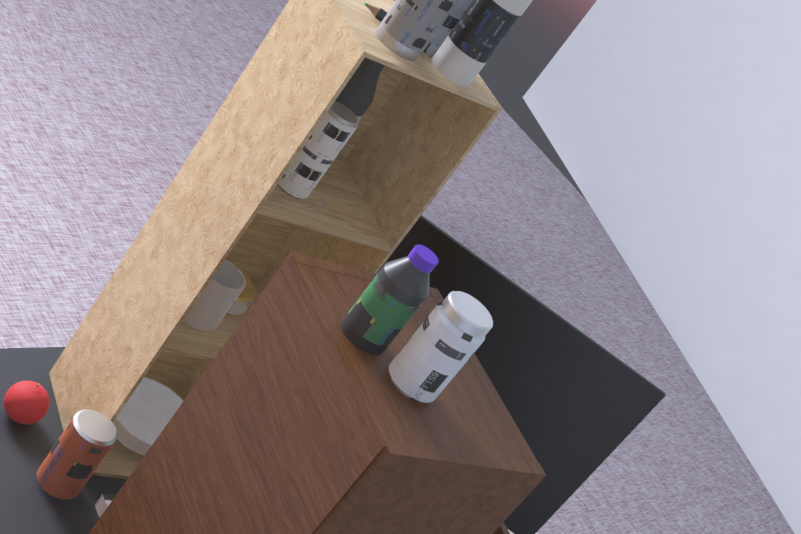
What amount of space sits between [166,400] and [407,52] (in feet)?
2.462

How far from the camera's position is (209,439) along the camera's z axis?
5.037 feet

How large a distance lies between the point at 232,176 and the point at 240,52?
13.123ft

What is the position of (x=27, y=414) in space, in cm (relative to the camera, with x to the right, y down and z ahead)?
(-53.1, 21.0, 187.7)

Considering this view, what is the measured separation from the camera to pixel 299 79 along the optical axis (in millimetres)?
1666

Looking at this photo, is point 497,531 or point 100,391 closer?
point 497,531

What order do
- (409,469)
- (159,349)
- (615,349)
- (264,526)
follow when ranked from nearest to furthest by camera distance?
(409,469)
(264,526)
(159,349)
(615,349)

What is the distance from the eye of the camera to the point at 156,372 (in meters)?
2.114

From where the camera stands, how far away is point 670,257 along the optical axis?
20.375ft

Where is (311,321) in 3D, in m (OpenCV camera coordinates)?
(-0.097, 0.059, 1.433)

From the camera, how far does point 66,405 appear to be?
6.428 feet

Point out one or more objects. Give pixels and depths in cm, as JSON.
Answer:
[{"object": "can", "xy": [319, 152], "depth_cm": 172.4}]

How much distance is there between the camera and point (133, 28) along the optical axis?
5180mm

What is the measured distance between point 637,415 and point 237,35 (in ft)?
13.325

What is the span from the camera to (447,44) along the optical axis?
167.2cm

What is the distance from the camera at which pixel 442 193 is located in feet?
18.880

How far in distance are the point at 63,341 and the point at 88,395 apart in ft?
5.299
